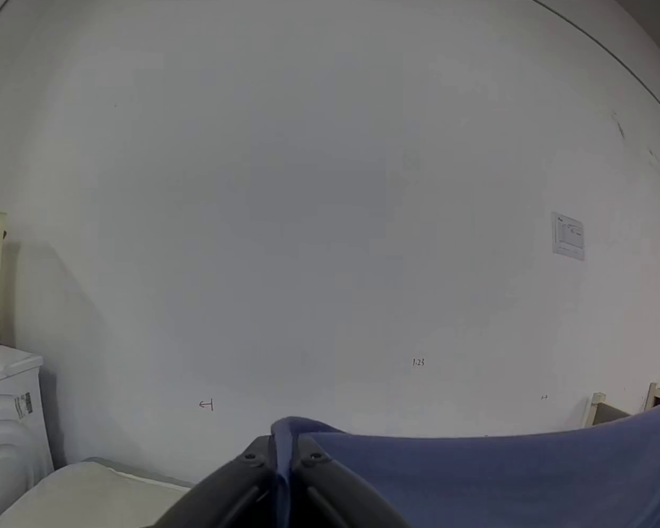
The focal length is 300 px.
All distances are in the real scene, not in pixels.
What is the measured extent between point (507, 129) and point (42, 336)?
1970 millimetres

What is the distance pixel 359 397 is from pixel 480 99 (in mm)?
1195

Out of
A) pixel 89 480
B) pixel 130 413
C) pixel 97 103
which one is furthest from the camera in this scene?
pixel 97 103

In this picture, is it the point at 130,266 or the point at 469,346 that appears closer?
the point at 130,266

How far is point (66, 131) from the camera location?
829 mm

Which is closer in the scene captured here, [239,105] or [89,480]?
[89,480]

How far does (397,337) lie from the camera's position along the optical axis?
0.886 meters

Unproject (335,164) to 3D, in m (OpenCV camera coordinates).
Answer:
(0.022, -0.310, 0.915)

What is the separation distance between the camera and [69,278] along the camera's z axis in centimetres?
78.4

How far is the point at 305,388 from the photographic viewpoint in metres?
0.838

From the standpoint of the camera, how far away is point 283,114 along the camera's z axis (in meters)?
0.914

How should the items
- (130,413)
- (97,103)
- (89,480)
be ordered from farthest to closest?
(97,103) > (130,413) > (89,480)

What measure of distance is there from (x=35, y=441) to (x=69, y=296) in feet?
1.755

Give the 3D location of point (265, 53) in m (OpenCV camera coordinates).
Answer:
(-0.202, -0.785, 0.933)

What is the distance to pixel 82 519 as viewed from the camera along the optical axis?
36.5 centimetres

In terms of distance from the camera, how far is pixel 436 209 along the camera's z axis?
3.088ft

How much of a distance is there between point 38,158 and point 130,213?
0.624 metres

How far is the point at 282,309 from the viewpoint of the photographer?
2.801ft

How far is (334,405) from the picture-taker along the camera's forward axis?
84.2 centimetres

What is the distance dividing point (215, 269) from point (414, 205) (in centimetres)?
64.1

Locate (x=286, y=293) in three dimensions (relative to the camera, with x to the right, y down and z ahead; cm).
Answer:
(-12.5, 8.4, 86.0)

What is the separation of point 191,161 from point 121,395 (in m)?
0.812

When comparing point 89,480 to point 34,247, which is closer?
point 89,480
